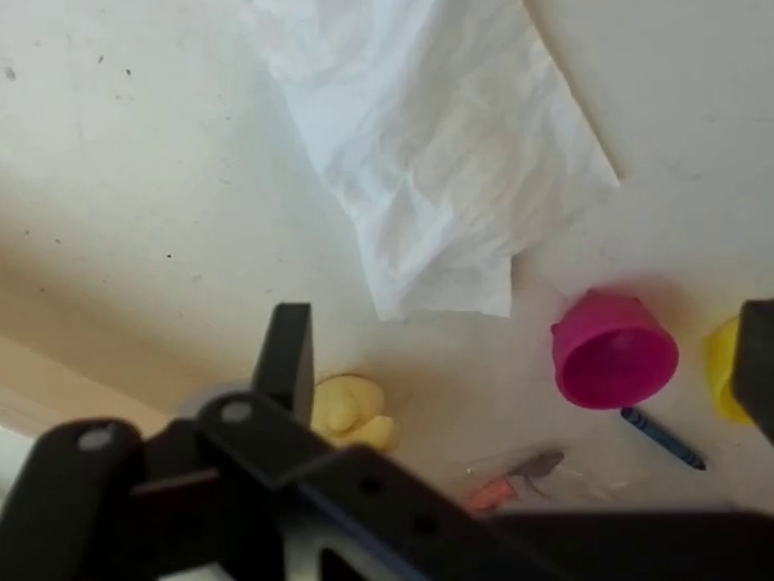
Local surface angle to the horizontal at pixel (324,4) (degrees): 33 degrees
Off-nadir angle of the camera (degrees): 41 degrees
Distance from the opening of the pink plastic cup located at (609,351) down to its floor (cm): 2.6 cm
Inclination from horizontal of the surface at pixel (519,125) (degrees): 17 degrees
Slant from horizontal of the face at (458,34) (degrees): 32 degrees
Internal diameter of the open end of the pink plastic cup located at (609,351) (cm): 5.7 cm
